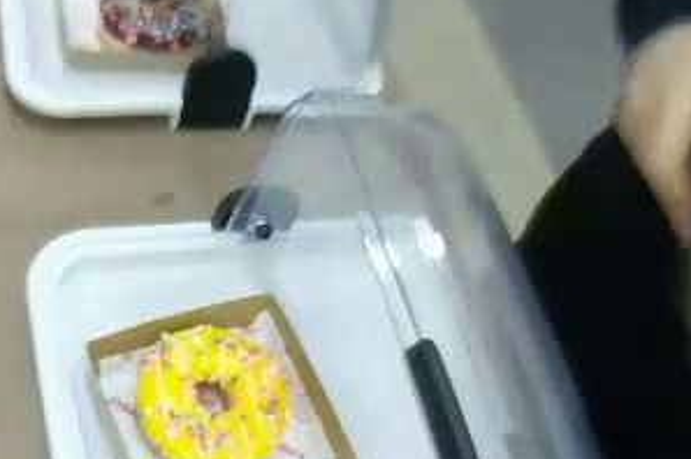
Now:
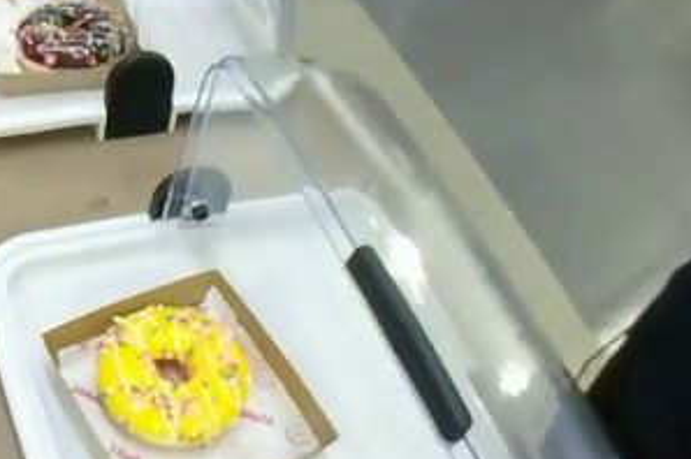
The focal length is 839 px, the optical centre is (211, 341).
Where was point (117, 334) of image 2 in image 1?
[162, 352]
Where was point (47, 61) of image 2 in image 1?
[128, 40]
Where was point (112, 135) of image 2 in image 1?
[185, 127]
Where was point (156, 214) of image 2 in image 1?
[219, 225]
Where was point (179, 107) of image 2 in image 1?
[257, 107]
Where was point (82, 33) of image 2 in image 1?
[168, 15]
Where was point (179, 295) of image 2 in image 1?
[230, 315]
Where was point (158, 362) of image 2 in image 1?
[200, 385]
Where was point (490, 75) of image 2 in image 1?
[576, 70]
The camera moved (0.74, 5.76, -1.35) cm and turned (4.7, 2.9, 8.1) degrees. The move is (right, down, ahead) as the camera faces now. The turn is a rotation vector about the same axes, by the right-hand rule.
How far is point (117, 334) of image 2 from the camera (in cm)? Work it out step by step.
Same point in image 1: (162, 352)
Lens distortion: small
Without the rotation = (162, 352) rotated by (-4.7, -2.9, -8.1) degrees = (126, 431)
Shift in y = 431 - 334 = 97 px
Pixels from centre = 431 - 341 = 90 px
Depth = (focal length * move down - pixels from centre * move ahead) / shift = (839 * 5.76 - 90 * (-1.35)) / 97 = (4832.64 - (-121.5)) / 97 = 4954.14 / 97 = 51.1 cm
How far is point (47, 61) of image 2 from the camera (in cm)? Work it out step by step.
Same point in image 1: (128, 40)
Lens distortion: too large to triangulate
Depth by eye ~ 64.0 cm
